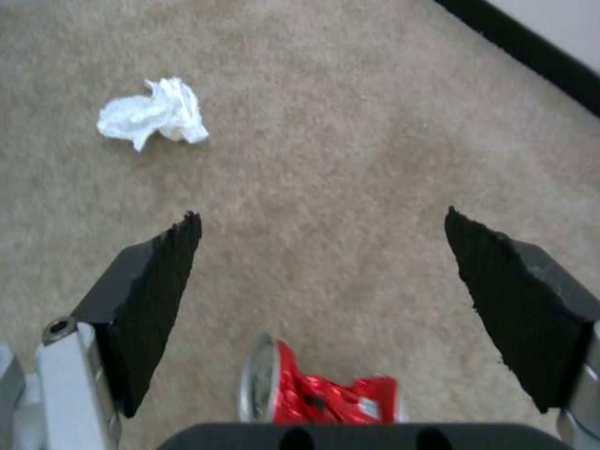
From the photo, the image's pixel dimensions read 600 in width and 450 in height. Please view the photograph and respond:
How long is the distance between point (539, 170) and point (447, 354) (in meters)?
0.36

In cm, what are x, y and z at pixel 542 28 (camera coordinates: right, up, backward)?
(52.7, 32.2, -66.1)

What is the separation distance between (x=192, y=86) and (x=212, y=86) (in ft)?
0.08

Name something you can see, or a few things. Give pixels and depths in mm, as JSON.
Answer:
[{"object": "beige carpet", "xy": [350, 124], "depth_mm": 434}, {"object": "crushed can", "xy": [318, 393], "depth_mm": 200}]

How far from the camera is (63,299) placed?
23.6cm

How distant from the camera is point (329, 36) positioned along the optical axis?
55.3 centimetres

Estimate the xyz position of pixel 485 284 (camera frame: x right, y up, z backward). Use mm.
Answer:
(62, -15, -101)

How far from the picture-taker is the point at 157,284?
0.294 ft

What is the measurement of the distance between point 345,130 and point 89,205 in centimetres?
30.6

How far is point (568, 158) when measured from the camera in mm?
532

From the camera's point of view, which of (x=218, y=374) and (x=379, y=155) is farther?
(x=379, y=155)

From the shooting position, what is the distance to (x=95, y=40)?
0.40 metres

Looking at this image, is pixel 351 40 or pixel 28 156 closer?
pixel 28 156

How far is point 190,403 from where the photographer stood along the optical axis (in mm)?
221

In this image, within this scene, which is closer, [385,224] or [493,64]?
[385,224]

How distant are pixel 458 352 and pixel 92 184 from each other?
1.224 feet

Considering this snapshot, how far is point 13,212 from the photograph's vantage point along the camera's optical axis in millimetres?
261

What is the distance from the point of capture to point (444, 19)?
0.73 meters
